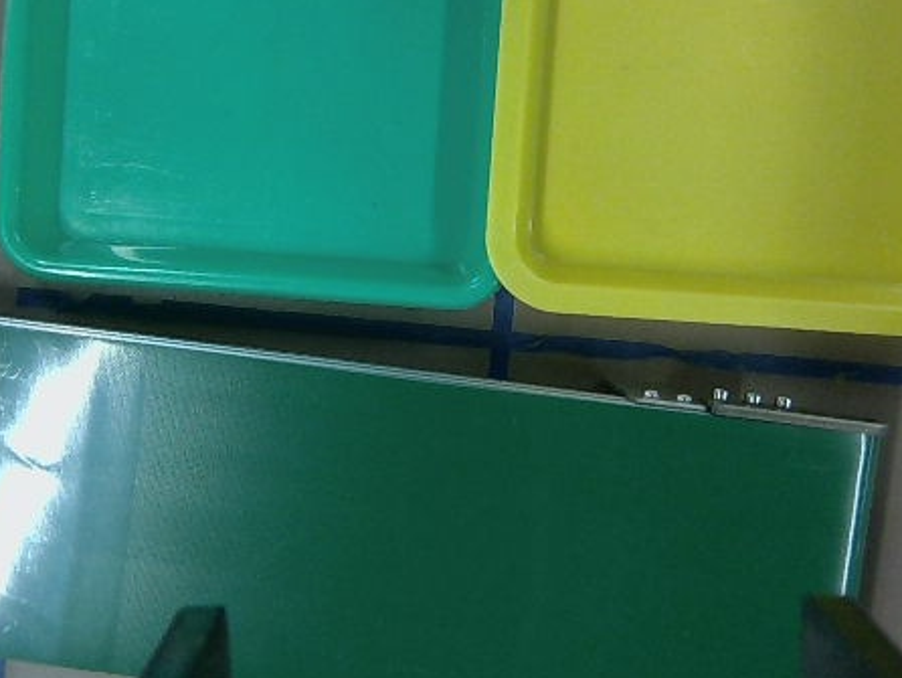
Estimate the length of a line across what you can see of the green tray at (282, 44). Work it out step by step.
Real size ≈ 23.8 cm
Edges: (7, 34), (496, 53)
Size in pixels = sqrt((496 - 7)^2 + (53 - 34)^2) = 489 px
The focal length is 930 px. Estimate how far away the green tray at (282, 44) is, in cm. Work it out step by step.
Distance from the camera = focal length * real size / size in pixels = 930 * 23.8 / 489 = 45.3 cm
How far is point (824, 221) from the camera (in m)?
0.480
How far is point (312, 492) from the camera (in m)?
0.415
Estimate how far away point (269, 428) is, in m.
0.414
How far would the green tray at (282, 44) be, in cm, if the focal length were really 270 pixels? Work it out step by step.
Distance from the camera = focal length * real size / size in pixels = 270 * 23.8 / 489 = 13.1 cm
